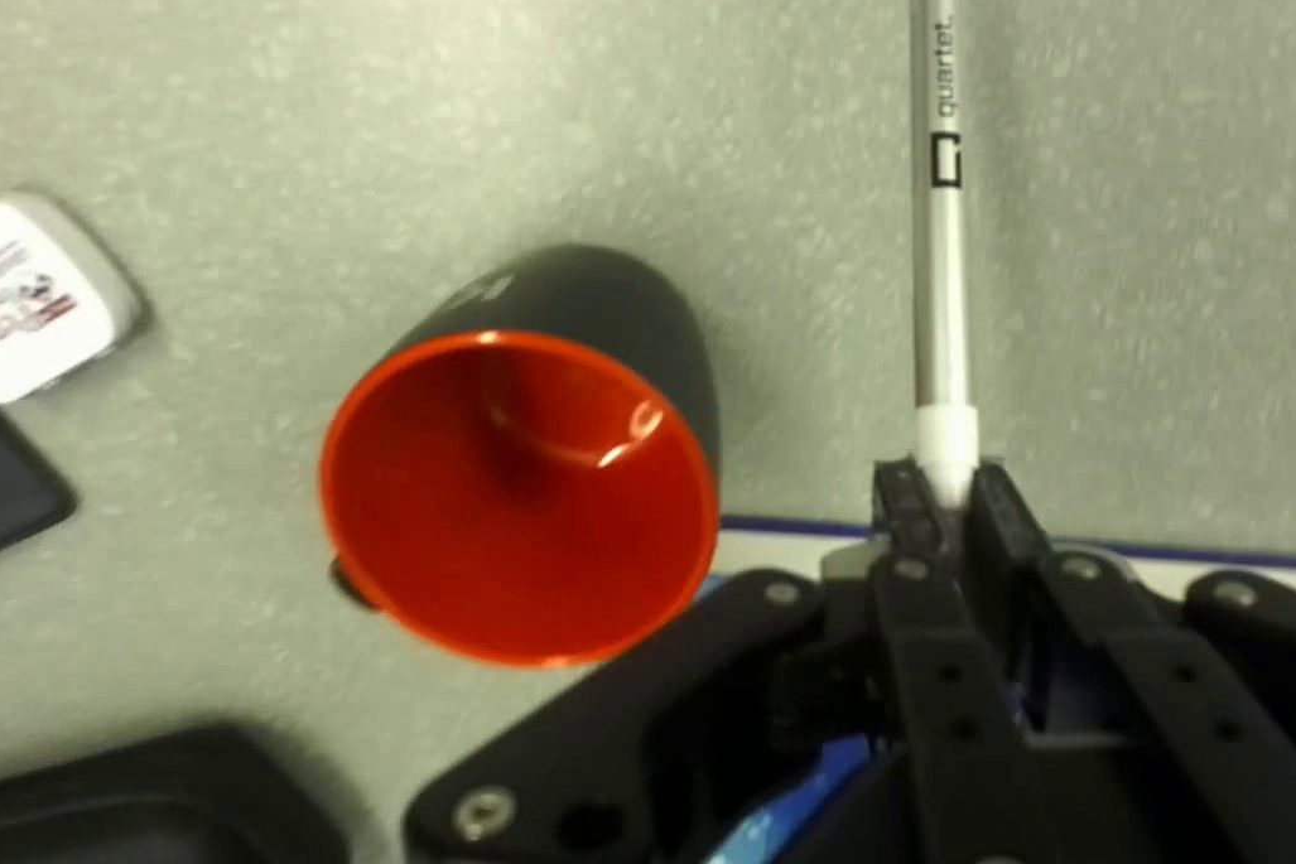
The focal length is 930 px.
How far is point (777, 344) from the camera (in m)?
0.281
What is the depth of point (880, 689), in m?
0.106
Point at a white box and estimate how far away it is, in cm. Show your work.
Position in the image: (38, 297)
Opposite edges: (49, 201), (49, 385)
Size in pixels = 385 - 201 = 184 px
Actual size ~ 5.4 cm
Distance from the camera = focal length * actual size / size in pixels = 930 * 5.4 / 184 = 27.3 cm
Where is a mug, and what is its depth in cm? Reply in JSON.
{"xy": [524, 500], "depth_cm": 27.1}
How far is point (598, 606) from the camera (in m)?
0.240
